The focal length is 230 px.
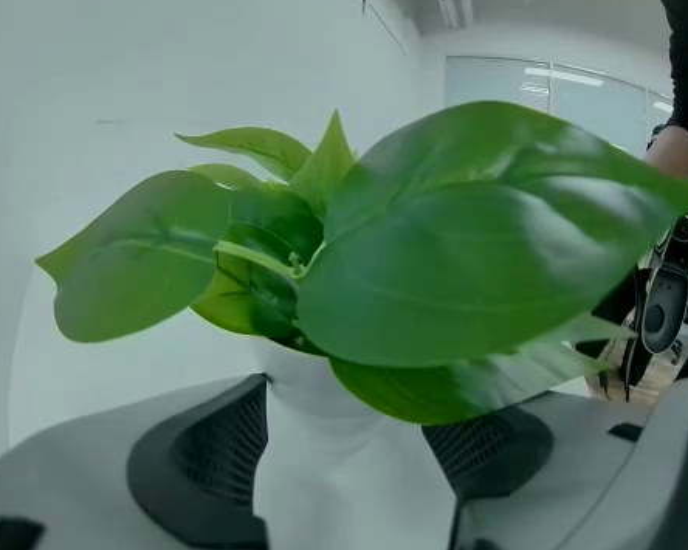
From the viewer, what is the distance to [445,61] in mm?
1762

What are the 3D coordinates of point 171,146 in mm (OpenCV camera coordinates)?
(-481, -357, 509)

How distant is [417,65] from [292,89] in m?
1.943

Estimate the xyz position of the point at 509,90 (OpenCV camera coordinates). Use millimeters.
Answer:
(1613, -1767, 1623)

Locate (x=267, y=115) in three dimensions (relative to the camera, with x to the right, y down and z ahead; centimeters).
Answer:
(-28.4, -59.5, 74.2)

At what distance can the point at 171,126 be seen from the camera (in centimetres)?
48.7

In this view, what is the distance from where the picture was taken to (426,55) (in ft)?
5.907

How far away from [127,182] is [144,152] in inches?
3.55

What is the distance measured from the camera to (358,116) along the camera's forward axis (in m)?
1.238

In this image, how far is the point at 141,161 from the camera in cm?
45.6

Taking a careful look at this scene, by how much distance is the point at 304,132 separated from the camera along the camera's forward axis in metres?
0.932

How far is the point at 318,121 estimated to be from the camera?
3.225 ft

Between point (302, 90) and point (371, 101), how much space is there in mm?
678

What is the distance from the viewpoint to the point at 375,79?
4.185 feet

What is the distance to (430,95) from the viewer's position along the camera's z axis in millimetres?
1954
